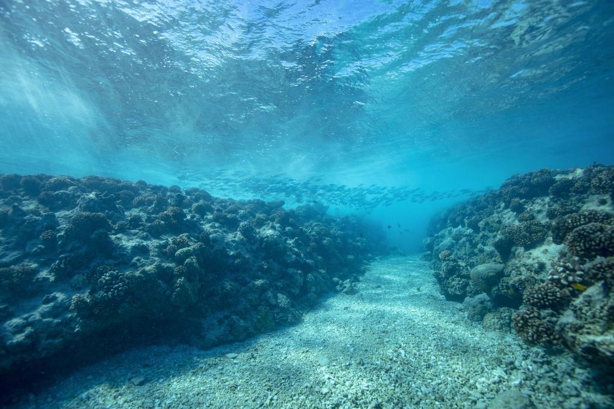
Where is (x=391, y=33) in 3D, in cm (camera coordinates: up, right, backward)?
(1063, 522, -1427)

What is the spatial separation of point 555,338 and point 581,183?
8.65m

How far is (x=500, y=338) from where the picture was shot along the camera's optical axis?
24.3 feet

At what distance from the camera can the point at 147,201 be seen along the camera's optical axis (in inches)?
532

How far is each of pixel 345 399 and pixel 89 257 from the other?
389 inches

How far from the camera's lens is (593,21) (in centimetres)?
1477

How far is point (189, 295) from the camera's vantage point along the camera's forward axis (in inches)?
335

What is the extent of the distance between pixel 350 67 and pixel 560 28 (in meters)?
13.6

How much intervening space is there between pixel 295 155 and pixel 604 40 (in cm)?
2992

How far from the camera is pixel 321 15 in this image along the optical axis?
41.0 ft

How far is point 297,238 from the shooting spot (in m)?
16.0

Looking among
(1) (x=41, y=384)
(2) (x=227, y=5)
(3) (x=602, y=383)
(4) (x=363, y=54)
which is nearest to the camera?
(3) (x=602, y=383)

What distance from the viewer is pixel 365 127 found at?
27.7 m

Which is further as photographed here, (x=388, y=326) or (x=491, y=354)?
(x=388, y=326)

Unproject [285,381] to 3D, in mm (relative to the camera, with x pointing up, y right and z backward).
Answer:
(-4964, -612, -6438)

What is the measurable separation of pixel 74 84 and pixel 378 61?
22.3 metres

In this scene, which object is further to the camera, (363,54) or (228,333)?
(363,54)

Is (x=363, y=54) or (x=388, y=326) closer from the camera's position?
(x=388, y=326)

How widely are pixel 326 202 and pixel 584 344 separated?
42.2 meters

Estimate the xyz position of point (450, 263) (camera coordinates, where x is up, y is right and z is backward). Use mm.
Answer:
(-3260, 7887, -12641)

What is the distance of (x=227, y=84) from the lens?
56.8ft

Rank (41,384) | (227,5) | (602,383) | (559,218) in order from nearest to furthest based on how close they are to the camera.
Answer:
1. (602,383)
2. (41,384)
3. (559,218)
4. (227,5)

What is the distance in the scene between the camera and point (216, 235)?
11867 millimetres
